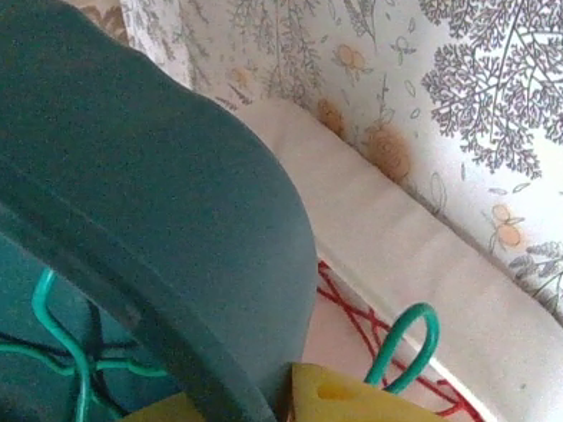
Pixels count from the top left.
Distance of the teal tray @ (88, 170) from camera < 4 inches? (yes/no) yes
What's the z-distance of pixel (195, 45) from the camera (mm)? approx. 366 millimeters
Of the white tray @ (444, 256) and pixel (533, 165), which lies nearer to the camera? pixel (533, 165)
